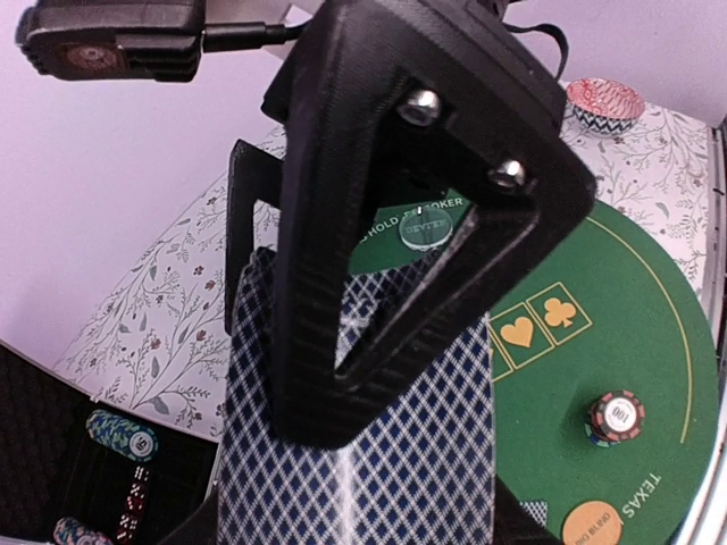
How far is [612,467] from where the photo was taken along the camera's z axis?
0.24 metres

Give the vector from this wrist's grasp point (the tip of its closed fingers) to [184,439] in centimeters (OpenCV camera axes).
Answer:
(-17.2, 11.6, 23.3)

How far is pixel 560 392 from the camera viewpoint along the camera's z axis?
0.951ft

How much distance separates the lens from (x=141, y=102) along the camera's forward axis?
1.535ft

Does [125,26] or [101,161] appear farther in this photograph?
[101,161]

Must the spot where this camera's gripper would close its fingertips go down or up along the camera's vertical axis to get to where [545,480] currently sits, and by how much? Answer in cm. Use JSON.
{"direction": "down", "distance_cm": 11.6}

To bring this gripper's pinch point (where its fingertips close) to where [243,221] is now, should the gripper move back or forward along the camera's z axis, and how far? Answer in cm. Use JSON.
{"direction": "forward", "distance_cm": 5.3}

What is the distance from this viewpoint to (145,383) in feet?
1.34

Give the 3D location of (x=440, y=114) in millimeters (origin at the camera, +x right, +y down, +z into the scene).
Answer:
(12, -24, 55)

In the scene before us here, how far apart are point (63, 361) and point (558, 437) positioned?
662mm

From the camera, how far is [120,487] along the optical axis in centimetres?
31.3

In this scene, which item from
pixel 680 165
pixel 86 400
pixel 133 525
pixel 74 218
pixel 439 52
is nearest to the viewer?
pixel 439 52

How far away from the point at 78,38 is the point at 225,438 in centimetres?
10.5

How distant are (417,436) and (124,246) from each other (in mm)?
601

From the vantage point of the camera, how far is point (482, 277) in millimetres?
69

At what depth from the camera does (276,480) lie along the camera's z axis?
0.06m

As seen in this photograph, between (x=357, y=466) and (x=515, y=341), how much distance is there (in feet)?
0.99

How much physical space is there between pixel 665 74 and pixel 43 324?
1089 mm

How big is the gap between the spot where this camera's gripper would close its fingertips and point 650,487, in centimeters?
28.9

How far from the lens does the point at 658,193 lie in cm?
37.8

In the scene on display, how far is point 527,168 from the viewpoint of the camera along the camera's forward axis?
0.204ft

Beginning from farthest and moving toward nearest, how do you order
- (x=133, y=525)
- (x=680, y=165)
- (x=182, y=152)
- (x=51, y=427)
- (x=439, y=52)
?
(x=182, y=152) > (x=680, y=165) > (x=51, y=427) > (x=133, y=525) > (x=439, y=52)

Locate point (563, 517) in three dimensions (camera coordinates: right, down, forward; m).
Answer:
(0.157, 0.192, 0.228)

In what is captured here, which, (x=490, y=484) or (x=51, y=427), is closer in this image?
(x=490, y=484)

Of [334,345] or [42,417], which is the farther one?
[42,417]

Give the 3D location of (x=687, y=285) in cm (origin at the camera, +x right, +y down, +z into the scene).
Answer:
(33.7, 1.8, 30.1)

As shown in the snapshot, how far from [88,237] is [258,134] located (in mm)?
347
